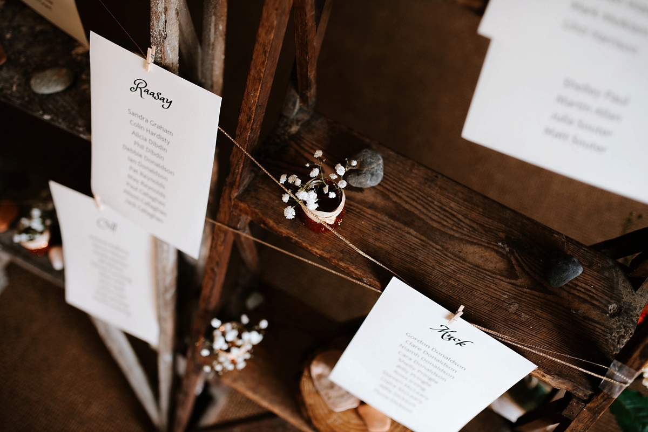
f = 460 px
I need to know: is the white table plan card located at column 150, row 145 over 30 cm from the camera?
Yes
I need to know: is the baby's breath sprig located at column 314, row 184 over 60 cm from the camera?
No
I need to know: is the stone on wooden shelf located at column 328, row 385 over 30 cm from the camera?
Yes
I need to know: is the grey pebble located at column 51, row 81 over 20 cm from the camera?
Yes
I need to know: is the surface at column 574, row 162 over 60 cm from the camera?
No
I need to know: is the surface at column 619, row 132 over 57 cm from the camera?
No
